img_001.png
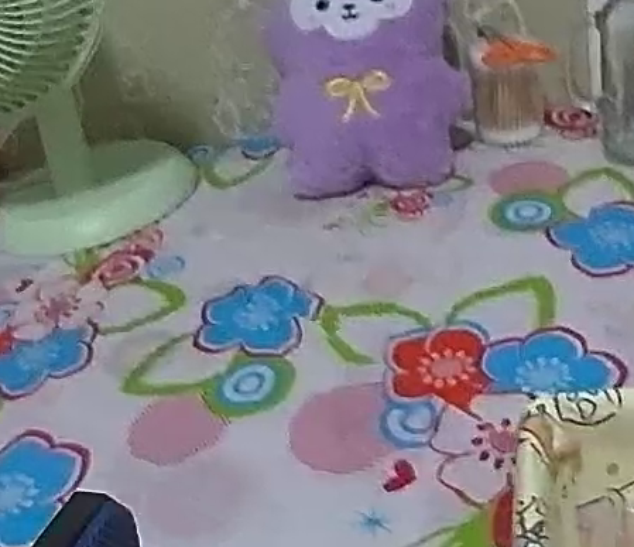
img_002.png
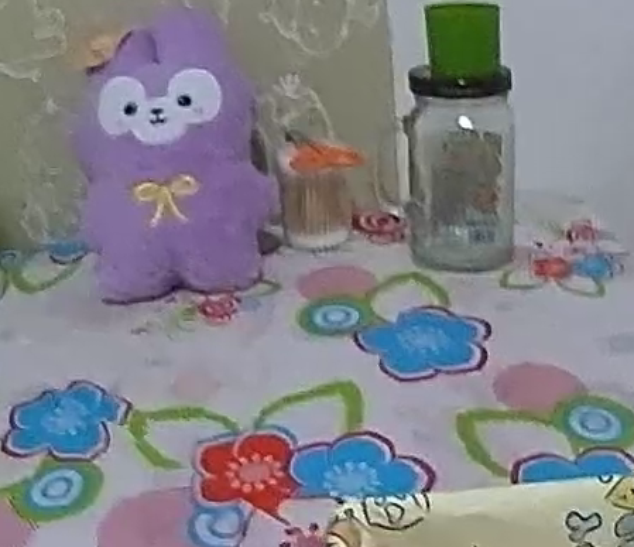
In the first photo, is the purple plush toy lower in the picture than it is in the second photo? No
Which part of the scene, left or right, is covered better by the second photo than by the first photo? Right
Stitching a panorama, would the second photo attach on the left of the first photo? No
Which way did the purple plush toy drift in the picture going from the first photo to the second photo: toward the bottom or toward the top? Toward the bottom
